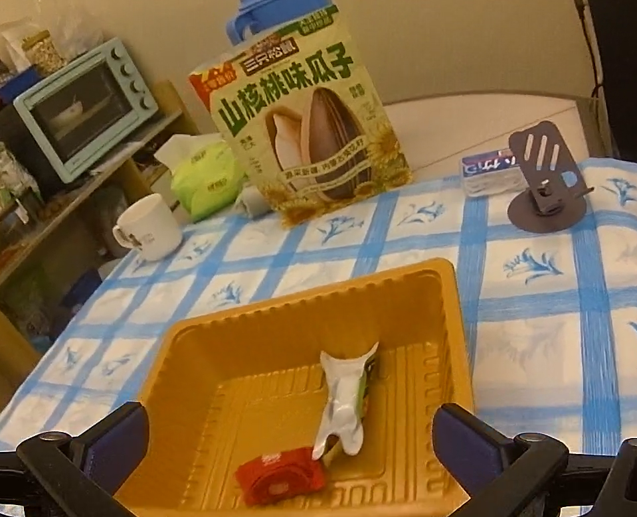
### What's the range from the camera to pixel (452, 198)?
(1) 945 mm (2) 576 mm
2

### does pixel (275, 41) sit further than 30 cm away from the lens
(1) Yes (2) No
1

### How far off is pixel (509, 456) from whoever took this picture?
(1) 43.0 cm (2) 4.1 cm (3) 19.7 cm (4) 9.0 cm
4

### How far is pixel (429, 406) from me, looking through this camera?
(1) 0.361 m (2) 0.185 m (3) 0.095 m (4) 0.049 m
1

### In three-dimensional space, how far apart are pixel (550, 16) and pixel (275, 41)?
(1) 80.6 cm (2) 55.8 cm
1

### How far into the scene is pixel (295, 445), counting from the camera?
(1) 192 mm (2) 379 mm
2

